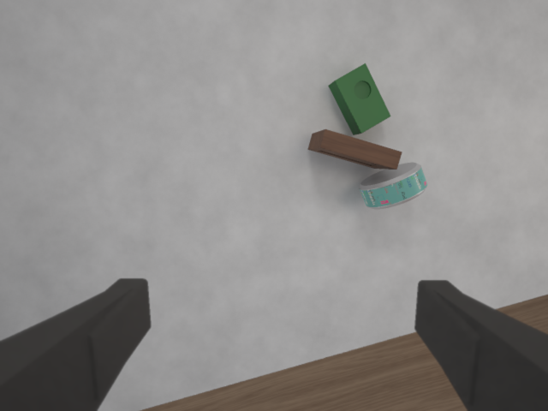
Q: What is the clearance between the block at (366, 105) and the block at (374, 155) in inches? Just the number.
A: 0.6
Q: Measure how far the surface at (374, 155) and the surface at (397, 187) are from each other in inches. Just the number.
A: 2.0
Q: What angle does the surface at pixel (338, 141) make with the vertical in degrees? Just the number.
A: 90
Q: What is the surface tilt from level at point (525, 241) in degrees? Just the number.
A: 0
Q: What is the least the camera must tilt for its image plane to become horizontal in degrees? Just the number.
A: 10
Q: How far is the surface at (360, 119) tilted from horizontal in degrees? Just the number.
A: 1
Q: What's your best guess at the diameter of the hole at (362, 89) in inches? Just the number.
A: 0.9
